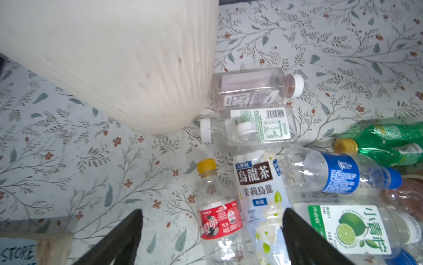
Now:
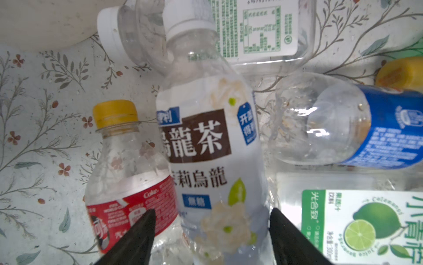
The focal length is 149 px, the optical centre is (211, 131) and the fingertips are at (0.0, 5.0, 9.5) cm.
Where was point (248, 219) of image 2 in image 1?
[283, 211]
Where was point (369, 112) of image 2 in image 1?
[326, 163]
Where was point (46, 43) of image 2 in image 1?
[160, 131]
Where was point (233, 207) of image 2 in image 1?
[277, 204]
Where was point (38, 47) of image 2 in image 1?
[153, 132]
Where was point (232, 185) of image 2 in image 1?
[275, 193]
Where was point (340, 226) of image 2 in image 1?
[333, 228]
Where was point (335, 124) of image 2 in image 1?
[314, 169]
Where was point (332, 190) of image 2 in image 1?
[323, 205]
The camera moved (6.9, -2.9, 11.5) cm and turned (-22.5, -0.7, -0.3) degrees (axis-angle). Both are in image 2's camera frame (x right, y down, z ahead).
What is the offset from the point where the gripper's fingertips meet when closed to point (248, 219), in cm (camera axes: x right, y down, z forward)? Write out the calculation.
Match in image 1: (283, 211)
Lens distortion: small, but non-square pixels can throw off triangulation
Estimated depth: about 7.9 cm
Right of the camera: about 1.9 cm
Down from the camera: about 4.3 cm
From the fingertips = (right, down, depth) - fingertips = (1.9, 4.3, 7.9) - (0.0, 5.0, 9.5) = (1.9, -0.7, -1.6) cm
Would closing now pinch that exact spot? maybe
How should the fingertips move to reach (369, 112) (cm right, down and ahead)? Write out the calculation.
Match in image 1: (326, 163)
Lens distortion: small, but non-square pixels can throw off triangulation
Estimated depth: about 8.5 cm
Right of the camera = (x - centre x) * depth / focal length = (369 - 211) * 8.5 / 149 = 9.0 cm
Down from the camera = (y - centre y) * depth / focal length = (112 - 131) * 8.5 / 149 = -1.1 cm
From the fingertips = (right, down, depth) - fingertips = (9.0, -1.1, 8.5) - (0.0, 5.0, 9.5) = (9.0, -6.1, -1.0) cm
Would closing now pinch that exact spot? no
